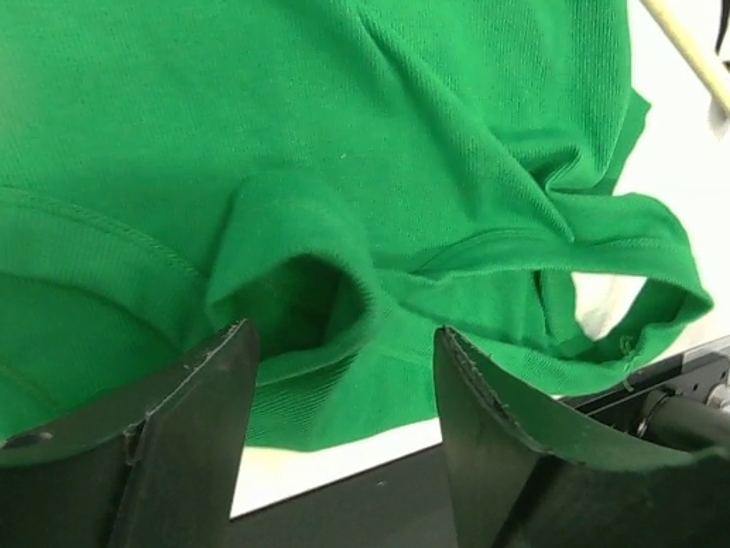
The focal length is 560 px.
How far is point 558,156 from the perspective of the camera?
0.24 m

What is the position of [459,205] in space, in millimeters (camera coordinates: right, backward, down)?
(41, -243, -30)

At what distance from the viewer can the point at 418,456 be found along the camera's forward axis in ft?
0.89

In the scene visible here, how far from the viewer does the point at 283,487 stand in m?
0.23

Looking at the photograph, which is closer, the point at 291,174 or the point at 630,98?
the point at 291,174

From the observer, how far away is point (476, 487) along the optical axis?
0.10 m

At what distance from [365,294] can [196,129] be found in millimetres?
76

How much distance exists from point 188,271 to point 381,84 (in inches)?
3.87

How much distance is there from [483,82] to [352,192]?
0.252 feet

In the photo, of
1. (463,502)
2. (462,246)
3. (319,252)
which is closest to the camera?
(463,502)

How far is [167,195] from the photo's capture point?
17.7cm

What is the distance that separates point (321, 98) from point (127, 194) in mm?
75

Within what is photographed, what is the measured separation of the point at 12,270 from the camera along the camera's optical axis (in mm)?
153

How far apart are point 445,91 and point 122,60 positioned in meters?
0.12

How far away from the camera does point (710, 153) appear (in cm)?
35.5

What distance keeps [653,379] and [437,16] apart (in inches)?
11.24

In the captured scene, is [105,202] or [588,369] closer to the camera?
[105,202]

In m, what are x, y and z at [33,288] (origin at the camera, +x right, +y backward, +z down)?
(-0.097, -0.161, 0.004)

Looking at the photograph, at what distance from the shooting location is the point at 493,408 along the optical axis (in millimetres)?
88

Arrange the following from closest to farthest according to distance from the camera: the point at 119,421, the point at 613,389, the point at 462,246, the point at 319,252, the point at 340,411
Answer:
1. the point at 119,421
2. the point at 319,252
3. the point at 340,411
4. the point at 462,246
5. the point at 613,389

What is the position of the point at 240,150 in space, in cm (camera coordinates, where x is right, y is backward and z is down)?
(-4.2, -18.7, -4.2)

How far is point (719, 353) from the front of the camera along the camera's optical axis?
1.368ft

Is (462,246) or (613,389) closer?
(462,246)
